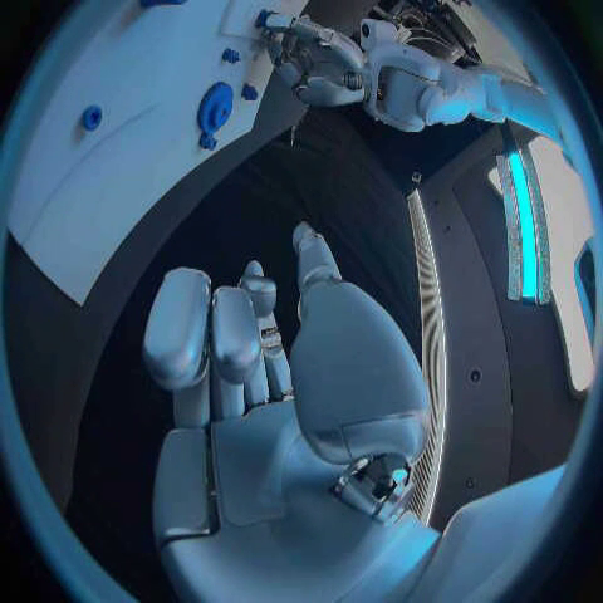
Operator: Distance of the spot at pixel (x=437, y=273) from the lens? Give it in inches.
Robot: It's about 56.6 in away.
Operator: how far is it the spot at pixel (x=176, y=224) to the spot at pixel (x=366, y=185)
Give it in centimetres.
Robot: They're about 167.5 cm apart.
